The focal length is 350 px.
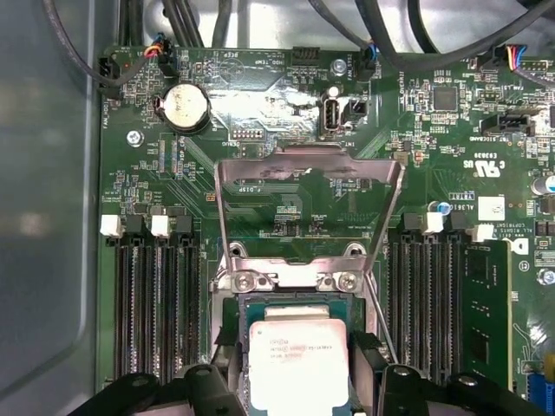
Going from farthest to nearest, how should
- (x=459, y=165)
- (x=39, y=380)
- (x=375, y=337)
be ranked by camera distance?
(x=459, y=165) → (x=375, y=337) → (x=39, y=380)

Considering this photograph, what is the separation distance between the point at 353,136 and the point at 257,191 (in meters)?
0.052

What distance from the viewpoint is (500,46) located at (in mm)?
153

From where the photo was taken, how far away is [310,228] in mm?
160

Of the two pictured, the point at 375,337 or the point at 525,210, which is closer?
the point at 375,337

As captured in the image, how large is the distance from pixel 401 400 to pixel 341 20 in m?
0.173

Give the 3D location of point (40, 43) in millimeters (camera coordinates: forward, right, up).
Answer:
(117, -81, 58)

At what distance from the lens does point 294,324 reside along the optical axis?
14.7 centimetres

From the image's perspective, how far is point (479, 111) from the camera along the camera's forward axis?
165 mm

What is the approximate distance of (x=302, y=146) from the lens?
15.9 cm

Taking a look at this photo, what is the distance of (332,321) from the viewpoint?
5.79 inches

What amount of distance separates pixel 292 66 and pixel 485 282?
12.8cm

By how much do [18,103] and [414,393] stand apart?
0.146 meters

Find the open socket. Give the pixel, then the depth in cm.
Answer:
(290, 270), 15.3 cm

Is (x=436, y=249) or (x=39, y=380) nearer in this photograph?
(x=39, y=380)

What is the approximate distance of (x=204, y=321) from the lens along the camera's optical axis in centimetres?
15.6

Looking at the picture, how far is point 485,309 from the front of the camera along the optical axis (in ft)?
0.462

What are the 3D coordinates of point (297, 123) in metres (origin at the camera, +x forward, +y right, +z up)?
(0.162, 0.010, 0.042)
